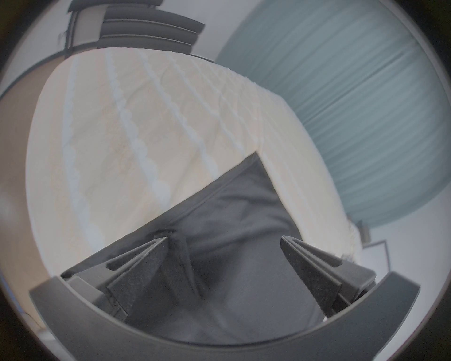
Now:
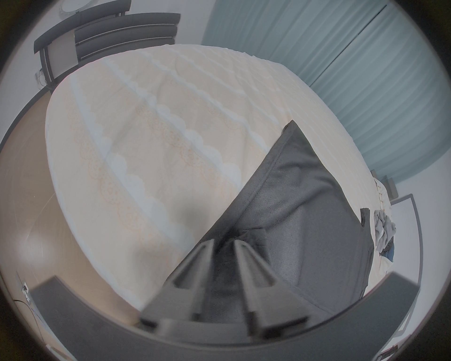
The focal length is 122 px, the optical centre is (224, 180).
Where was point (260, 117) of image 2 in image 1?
[224, 141]
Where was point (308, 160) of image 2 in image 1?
[264, 195]
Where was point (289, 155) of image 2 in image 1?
[240, 186]
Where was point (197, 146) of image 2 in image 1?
[137, 157]
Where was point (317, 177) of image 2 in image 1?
[271, 215]
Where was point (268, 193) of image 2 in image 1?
[195, 221]
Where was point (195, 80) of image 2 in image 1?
[174, 92]
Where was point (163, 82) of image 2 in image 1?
[141, 88]
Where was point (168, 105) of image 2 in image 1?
[132, 111]
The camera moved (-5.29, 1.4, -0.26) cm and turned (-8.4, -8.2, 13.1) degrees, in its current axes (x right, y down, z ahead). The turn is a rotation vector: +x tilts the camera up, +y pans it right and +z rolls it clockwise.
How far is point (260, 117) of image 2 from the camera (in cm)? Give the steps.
Match in image 1: (224, 141)
Lens distortion: too large to triangulate
Estimated depth ≈ 19.3 cm
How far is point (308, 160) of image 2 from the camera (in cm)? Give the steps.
Match in image 1: (264, 195)
Lens distortion: too large to triangulate
Estimated depth ≈ 18.5 cm
